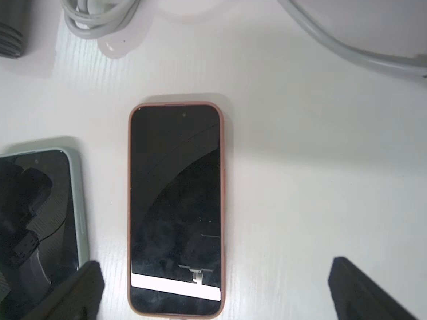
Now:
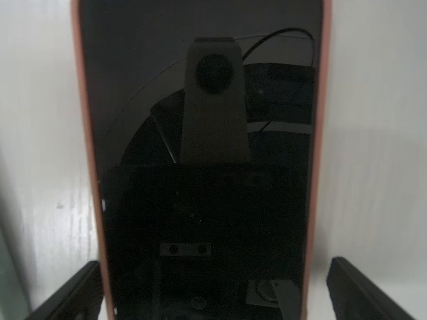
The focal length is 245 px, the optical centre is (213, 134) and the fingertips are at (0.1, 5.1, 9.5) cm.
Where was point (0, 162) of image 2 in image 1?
[90, 181]
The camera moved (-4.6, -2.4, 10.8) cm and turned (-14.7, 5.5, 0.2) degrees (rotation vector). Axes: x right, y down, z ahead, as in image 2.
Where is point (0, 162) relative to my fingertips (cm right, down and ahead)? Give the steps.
Same point in image 1: (90, 181)
Lens distortion: small
Corrected for the turn = (90, 181) rotated by (14.7, -5.5, -0.2) degrees = (61, 119)
Shift in x = 61 - 0 = 61 px
Pixels from centre = 61 - 213 = -152 px
Depth = (focal length × move right - pixels from centre × move ahead) / shift = (245 × (-4.6) - (-152) × 10.8) / 61 = (-1127 - (-1641.6)) / 61 = 514.6 / 61 = 8.4 cm
Right of the camera = (x - centre x) × depth / focal length = (0 - 213) × 8.4 / 245 = -7.3 cm
Down from the camera = (y - centre y) × depth / focal length = (162 - 134) × 8.4 / 245 = 1.0 cm
From the fingertips = (right, down, depth) - fingertips = (-7.3, 1.0, 8.4) - (0.1, 5.1, 9.5) = (-7.4, -4.1, -1.1) cm
Between the fingers? no
